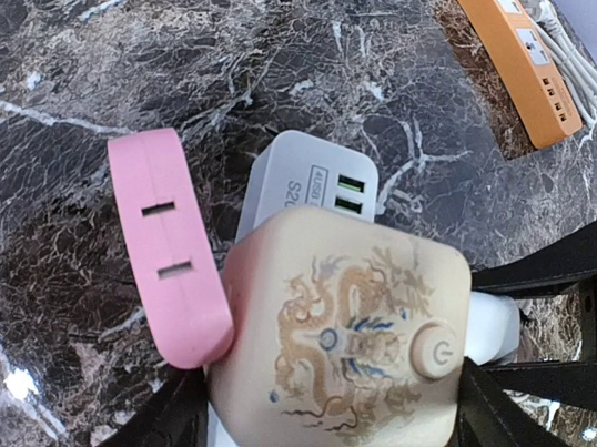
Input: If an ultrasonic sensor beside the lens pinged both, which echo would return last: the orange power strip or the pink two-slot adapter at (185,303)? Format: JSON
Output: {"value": "the orange power strip"}
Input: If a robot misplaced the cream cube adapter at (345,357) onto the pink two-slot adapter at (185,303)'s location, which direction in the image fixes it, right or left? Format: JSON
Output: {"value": "right"}
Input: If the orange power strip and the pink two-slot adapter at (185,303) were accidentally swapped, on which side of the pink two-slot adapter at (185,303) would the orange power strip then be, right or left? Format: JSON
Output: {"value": "left"}
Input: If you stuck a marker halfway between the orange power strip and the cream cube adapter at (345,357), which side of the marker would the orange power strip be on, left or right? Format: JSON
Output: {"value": "right"}
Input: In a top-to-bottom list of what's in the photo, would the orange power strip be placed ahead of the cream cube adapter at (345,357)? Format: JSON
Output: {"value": "yes"}
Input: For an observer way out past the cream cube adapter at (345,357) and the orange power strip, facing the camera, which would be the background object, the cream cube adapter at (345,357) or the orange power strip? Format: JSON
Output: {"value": "the cream cube adapter"}
